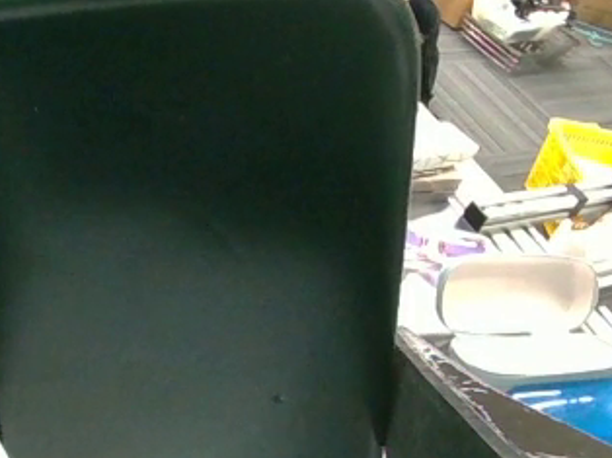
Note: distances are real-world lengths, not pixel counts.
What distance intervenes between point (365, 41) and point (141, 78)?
0.082ft

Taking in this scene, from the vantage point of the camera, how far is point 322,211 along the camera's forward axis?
9.8 cm

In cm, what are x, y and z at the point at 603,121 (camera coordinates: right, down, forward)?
(115.8, -42.4, 318.6)

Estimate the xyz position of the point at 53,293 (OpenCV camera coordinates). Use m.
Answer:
(-0.034, 0.009, 0.100)

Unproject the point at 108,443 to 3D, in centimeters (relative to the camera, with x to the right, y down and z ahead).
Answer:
(-3.3, 3.5, 12.2)

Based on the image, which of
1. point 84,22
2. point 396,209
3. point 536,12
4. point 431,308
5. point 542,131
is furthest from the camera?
point 536,12

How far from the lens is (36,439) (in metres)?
0.120

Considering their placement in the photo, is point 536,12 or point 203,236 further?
point 536,12

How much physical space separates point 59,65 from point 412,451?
7.4cm

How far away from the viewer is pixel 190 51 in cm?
8.2

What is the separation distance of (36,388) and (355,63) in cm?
6.9

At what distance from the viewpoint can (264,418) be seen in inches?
4.81

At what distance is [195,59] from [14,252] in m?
0.036

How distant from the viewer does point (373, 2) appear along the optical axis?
83 mm

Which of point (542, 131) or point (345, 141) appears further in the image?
point (542, 131)

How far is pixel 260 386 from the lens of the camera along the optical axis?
118mm

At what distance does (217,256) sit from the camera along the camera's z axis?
100 mm

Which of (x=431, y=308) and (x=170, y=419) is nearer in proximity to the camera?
(x=170, y=419)

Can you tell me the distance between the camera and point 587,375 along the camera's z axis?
28.96 inches

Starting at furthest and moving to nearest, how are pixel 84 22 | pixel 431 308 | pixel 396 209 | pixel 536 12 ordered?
pixel 536 12 > pixel 431 308 > pixel 396 209 > pixel 84 22

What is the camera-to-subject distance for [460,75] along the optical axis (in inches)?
123.24

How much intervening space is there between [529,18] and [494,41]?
0.558 ft
